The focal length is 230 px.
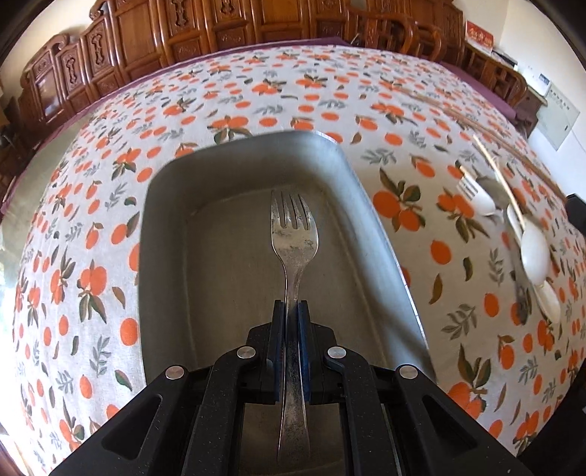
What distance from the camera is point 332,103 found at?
10.16 inches

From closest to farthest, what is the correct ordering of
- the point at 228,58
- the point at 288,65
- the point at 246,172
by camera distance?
1. the point at 246,172
2. the point at 288,65
3. the point at 228,58

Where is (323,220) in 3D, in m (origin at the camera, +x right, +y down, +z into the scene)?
(0.022, -0.013, 0.168)

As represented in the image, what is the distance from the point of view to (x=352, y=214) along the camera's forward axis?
0.136 meters

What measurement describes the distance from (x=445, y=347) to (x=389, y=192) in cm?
13.2

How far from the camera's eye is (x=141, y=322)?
0.083 metres

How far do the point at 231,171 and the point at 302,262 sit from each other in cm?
8.4

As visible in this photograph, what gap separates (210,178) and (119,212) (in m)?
0.119

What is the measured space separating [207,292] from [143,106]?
389 millimetres

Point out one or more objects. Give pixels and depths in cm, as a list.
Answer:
- metal fork [293,229]: 13.3 cm
- grey metal tray [171,204]: 14.1 cm

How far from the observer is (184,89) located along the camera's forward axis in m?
0.316

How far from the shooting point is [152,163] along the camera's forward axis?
21.4 centimetres

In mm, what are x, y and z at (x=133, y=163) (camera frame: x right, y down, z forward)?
(-190, -92, 218)

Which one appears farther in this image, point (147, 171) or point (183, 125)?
point (183, 125)

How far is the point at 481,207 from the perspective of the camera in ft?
0.582

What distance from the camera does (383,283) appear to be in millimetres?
111

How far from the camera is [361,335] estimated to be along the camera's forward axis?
13.0 centimetres

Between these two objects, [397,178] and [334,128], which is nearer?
[397,178]
